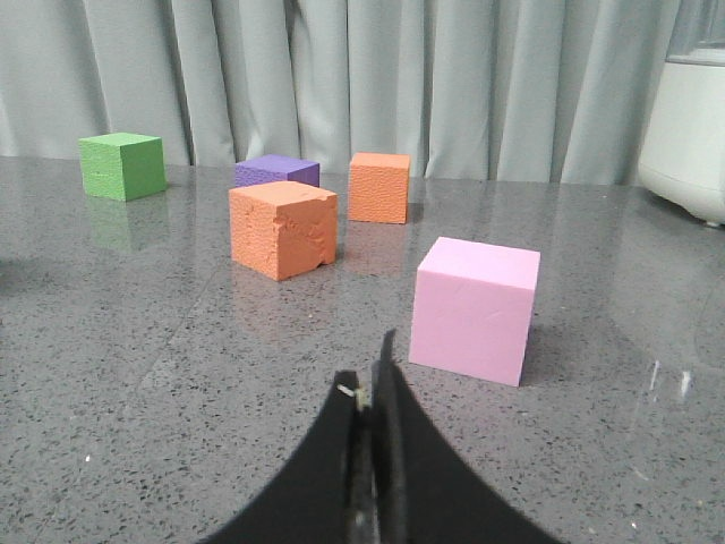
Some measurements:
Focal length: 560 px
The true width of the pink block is six centimetres.
